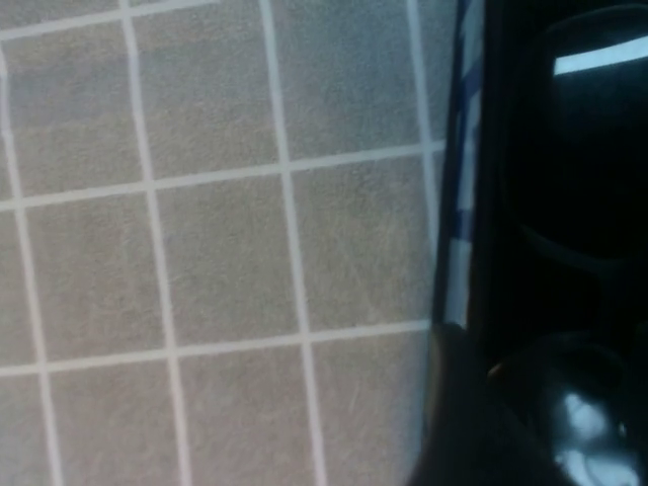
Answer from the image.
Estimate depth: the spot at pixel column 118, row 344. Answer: 178mm
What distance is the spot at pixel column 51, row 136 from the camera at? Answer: 177mm
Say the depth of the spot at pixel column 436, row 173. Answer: 164mm
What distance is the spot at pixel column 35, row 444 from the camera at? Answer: 183mm
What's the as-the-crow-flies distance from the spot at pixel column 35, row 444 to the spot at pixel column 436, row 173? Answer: 140mm
